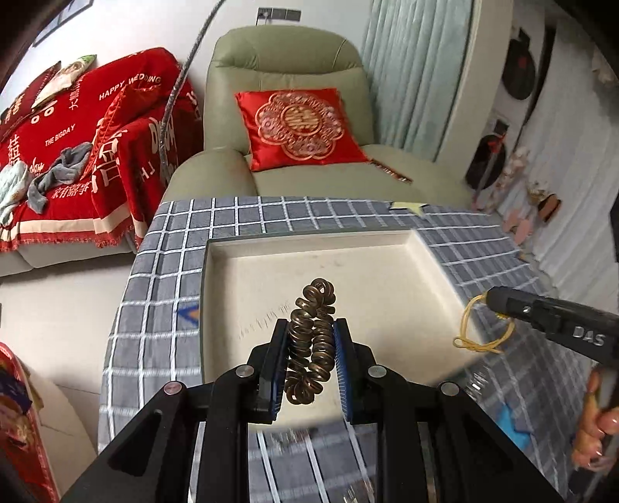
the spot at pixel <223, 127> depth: 30.7 inches
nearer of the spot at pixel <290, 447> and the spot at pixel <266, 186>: The spot at pixel <290, 447>
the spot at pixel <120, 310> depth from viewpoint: 8.2 inches
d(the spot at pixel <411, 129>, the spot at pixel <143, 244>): 43.1 inches
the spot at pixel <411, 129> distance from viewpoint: 35.2 inches
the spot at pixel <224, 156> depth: 26.1 inches
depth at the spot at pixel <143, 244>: 11.1 inches
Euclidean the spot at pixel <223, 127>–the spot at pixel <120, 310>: 32.7 inches
